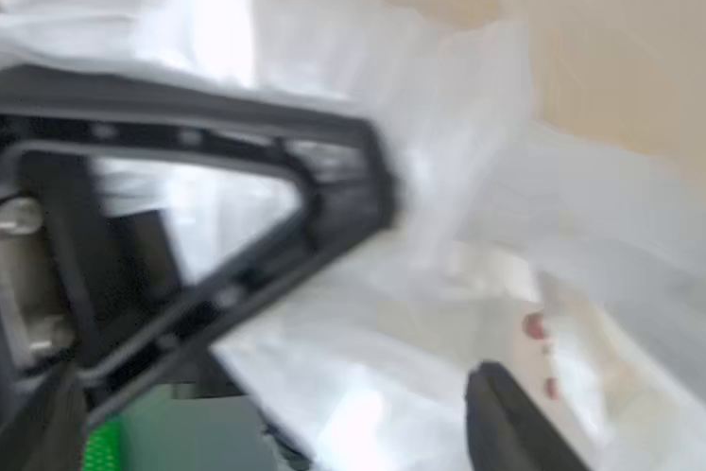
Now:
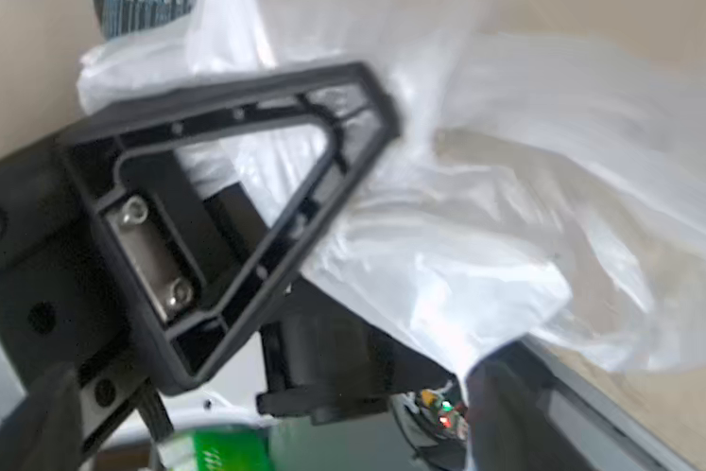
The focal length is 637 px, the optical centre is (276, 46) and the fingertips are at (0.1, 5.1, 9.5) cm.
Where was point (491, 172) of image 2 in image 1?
[487, 298]
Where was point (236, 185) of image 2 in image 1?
[157, 213]
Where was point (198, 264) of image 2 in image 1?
[90, 304]
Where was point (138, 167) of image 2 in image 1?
[37, 164]
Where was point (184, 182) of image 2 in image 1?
[90, 190]
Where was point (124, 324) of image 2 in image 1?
out of view
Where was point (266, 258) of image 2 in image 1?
[179, 325]
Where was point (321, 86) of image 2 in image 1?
[309, 137]
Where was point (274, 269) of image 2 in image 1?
[186, 339]
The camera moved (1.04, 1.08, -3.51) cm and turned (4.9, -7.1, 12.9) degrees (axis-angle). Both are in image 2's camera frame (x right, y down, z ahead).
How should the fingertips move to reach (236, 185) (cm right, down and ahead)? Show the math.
In image 1: (157, 213)
Lens distortion: small
With the camera's turn undone = (157, 213) rotated by (-4.9, 7.1, -12.9) degrees = (281, 284)
Parallax in y = 284 − 185 = 99 px
Pixels from centre = 284 − 46 = 238 px
Depth = (focal length × move down − pixels from centre × move ahead) / parallax = (637 × 1.08 − 238 × (-3.51)) / 99 = (687.96 − (-835.38)) / 99 = 1523.34 / 99 = 15.4 cm
Right of the camera ≈ -1.0 cm
Down from the camera ≈ 3.1 cm
Offset = (right, down, depth) − fingertips = (-1.0, 3.1, 15.4) − (0.1, 5.1, 9.5) = (-1.1, -2.0, 5.9) cm
Is that point where the fingertips would close? no
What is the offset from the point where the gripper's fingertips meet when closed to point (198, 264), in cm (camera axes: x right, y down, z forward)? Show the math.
In image 1: (90, 304)
Lens distortion: small
With the camera's turn undone = (90, 304) rotated by (-4.9, 7.1, -12.9) degrees = (235, 390)
Parallax in y = 390 − 264 = 126 px
Pixels from centre = 390 − 46 = 344 px
Depth = (focal length × move down − pixels from centre × move ahead) / parallax = (637 × 1.08 − 344 × (-3.51)) / 126 = (687.96 − (-1207.44)) / 126 = 1895.4 / 126 = 15.0 cm
Right of the camera ≈ -1.8 cm
Down from the camera ≈ 4.8 cm
Offset = (right, down, depth) − fingertips = (-1.8, 4.8, 15.0) − (0.1, 5.1, 9.5) = (-1.9, -0.3, 5.5) cm
Is that point where the fingertips would close? no
